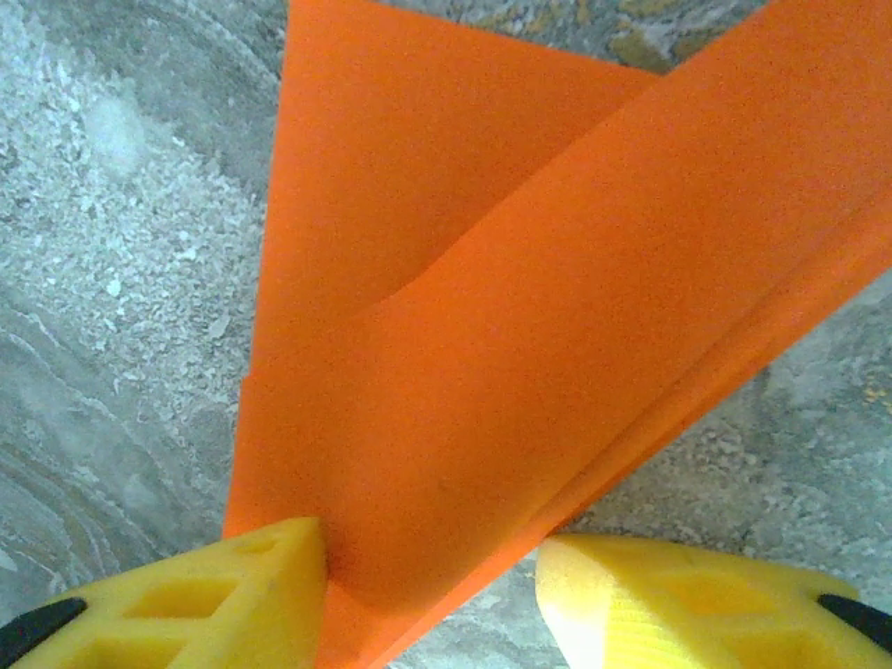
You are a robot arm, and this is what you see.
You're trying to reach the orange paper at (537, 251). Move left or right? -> right
